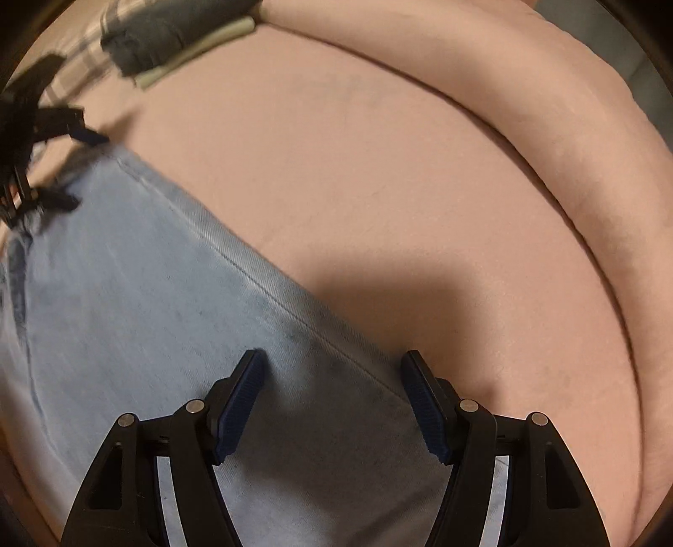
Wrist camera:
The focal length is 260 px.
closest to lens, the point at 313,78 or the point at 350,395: the point at 350,395
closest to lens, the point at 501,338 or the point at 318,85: the point at 501,338
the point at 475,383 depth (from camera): 9 cm
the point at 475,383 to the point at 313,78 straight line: 21 cm
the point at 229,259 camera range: 11 cm
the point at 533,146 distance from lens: 10 cm
